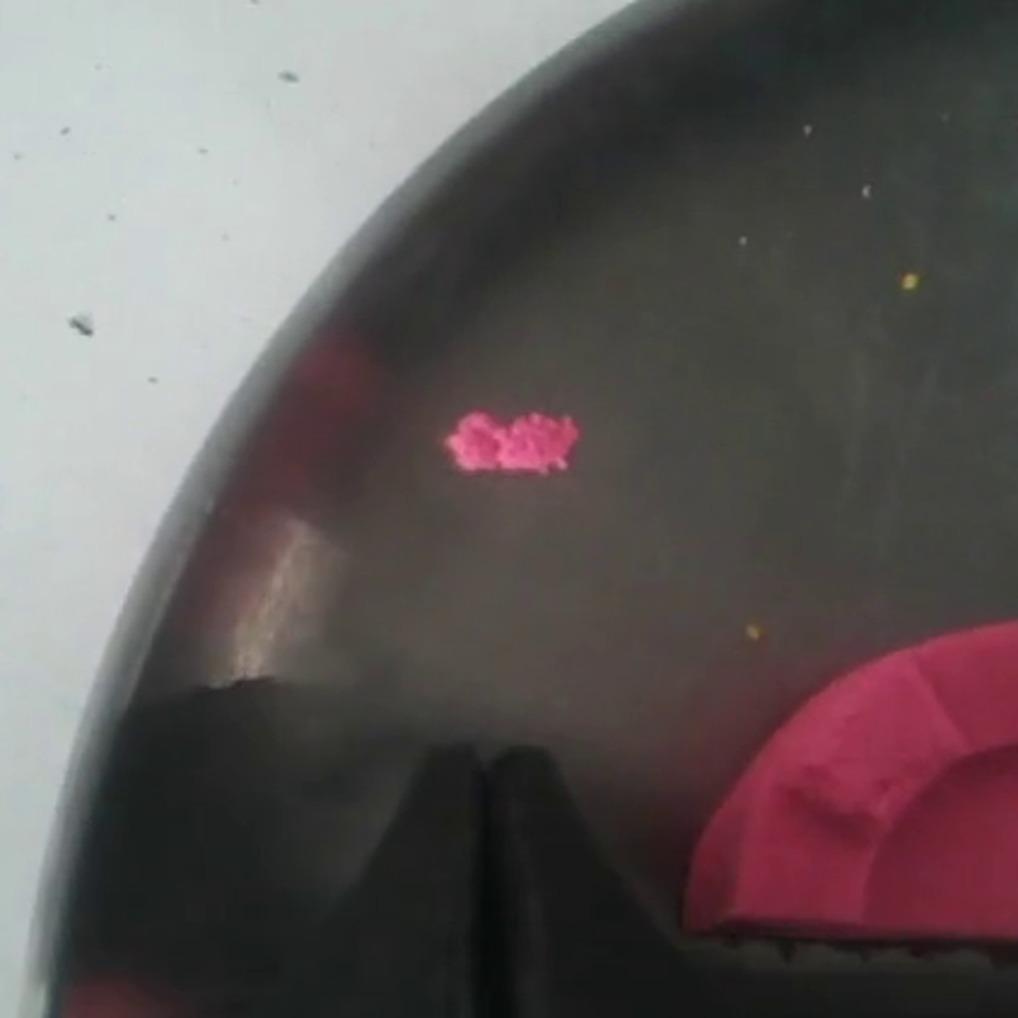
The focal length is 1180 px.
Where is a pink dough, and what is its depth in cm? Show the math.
Location: (536, 442)
Opposite edges: (447, 440), (572, 444)
Apparent size = sqrt((572 - 447)^2 + (444 - 440)^2) = 125 px
Actual size: about 1.4 cm
Depth = focal length * actual size / apparent size = 1180 * 1.4 / 125 = 13.2 cm
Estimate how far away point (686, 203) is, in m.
0.139
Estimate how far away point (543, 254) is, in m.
0.137
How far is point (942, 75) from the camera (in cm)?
14.2
